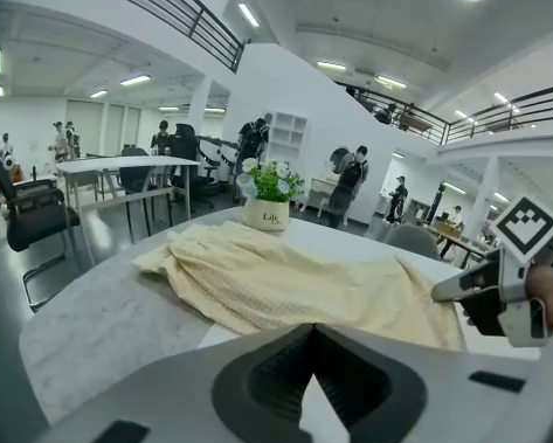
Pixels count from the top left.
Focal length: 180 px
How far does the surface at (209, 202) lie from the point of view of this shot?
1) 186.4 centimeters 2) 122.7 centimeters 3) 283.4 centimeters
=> 3
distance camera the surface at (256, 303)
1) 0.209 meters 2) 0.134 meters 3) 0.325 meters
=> 1
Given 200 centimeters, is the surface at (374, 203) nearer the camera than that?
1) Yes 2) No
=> 2
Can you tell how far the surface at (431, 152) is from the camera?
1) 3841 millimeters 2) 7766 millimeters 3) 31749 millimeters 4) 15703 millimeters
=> 1
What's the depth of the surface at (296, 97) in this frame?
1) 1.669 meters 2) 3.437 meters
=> 2
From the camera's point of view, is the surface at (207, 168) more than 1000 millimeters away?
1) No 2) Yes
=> 2
